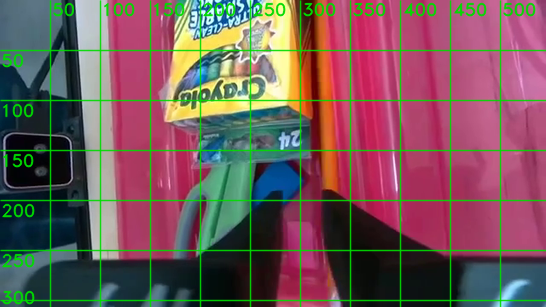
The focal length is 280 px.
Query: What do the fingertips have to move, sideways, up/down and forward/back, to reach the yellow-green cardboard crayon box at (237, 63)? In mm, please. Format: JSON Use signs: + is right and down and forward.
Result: {"right_mm": -28, "down_mm": -50, "forward_mm": 28}
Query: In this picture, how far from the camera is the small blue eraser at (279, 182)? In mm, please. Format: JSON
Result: {"answer_mm": 140}
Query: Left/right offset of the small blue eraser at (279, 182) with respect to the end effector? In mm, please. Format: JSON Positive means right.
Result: {"right_mm": -10}
